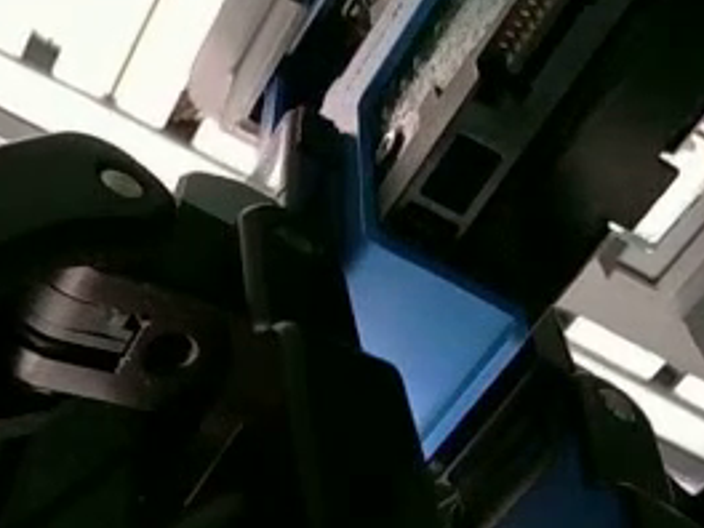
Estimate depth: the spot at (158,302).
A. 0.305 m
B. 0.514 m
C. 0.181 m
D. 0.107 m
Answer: D
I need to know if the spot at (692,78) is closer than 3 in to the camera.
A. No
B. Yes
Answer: A
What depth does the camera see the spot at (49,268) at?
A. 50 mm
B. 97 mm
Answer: B
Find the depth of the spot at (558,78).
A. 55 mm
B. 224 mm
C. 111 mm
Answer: C
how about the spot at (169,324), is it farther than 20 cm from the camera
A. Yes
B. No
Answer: B
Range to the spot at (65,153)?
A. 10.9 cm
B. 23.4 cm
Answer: A
